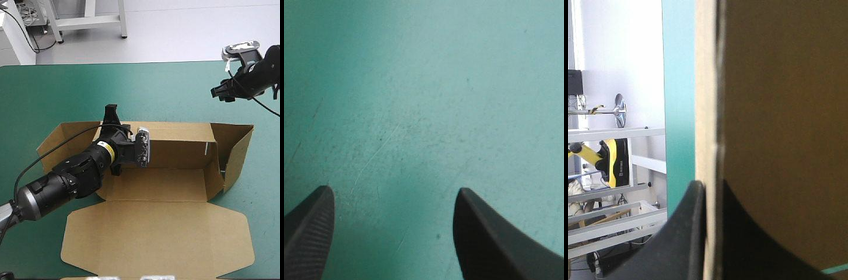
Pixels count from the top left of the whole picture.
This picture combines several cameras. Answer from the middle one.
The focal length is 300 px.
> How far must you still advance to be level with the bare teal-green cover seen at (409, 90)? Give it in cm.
21.7
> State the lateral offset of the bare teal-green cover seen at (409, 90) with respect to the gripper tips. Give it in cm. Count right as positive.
+1.9
